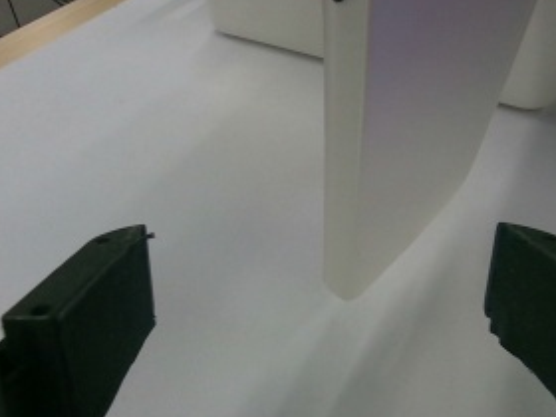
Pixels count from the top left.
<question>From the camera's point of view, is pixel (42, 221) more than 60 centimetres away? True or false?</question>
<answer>false</answer>
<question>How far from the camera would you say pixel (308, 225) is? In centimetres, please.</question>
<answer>~21.9 centimetres</answer>
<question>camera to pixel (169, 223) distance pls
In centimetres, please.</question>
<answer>~22.5 centimetres</answer>
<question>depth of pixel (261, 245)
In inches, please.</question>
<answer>~8.4 inches</answer>
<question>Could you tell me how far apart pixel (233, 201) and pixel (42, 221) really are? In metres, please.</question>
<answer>~0.102 metres</answer>
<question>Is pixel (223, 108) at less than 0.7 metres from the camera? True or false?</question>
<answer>true</answer>
